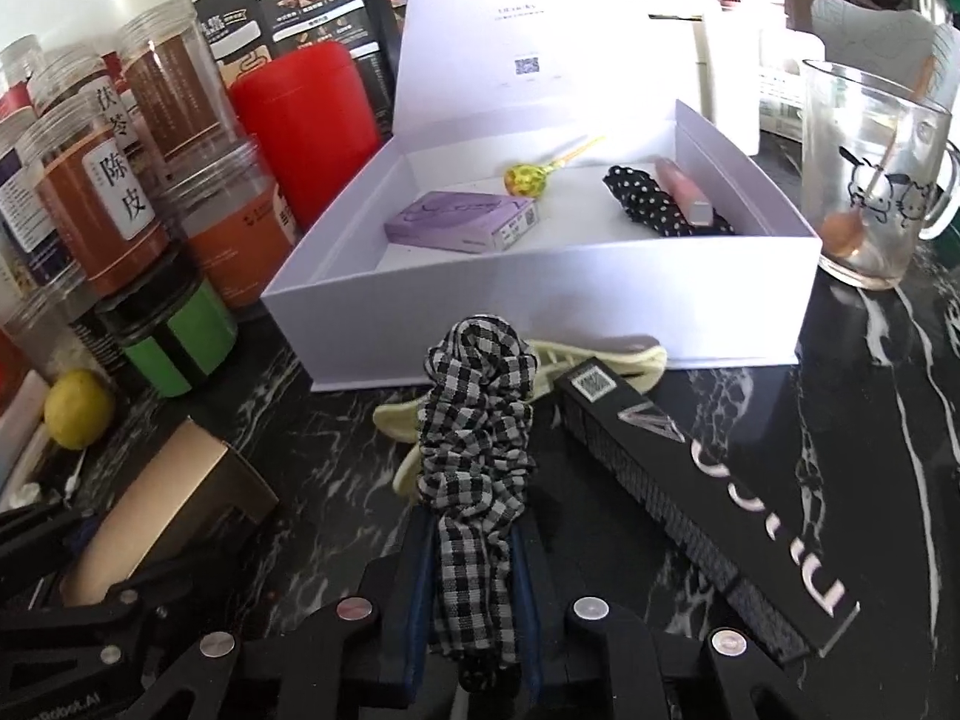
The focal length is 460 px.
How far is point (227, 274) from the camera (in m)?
0.25
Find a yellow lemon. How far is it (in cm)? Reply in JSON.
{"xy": [79, 408], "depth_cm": 21.9}
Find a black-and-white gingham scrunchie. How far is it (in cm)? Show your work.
Location: (479, 427)
Edges: (418, 490), (527, 493)
Apparent size = sqrt((527 - 418)^2 + (493 - 490)^2) = 109 px
True size: about 2.8 cm
Depth = focal length * true size / apparent size = 460 * 2.8 / 109 = 11.8 cm
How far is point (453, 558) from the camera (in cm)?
10.3
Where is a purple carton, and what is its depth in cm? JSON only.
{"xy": [460, 219], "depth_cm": 25.7}
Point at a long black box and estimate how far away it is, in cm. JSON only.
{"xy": [697, 495], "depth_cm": 11.0}
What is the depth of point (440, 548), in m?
0.10
